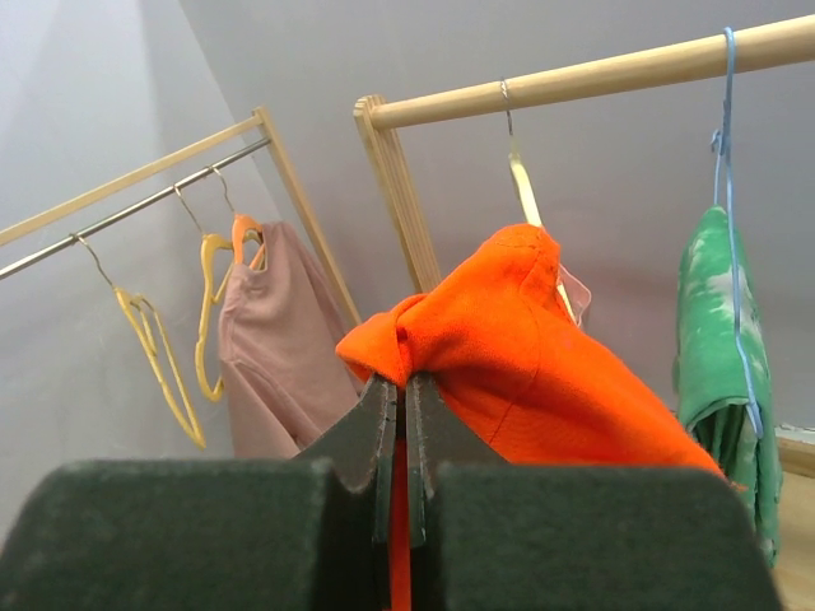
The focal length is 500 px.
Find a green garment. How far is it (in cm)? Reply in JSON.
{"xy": [708, 369], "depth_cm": 40.7}
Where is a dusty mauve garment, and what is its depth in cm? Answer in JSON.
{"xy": [287, 382], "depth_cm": 71.3}
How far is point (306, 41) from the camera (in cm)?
78.4
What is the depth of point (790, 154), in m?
0.54
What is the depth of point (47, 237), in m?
0.60
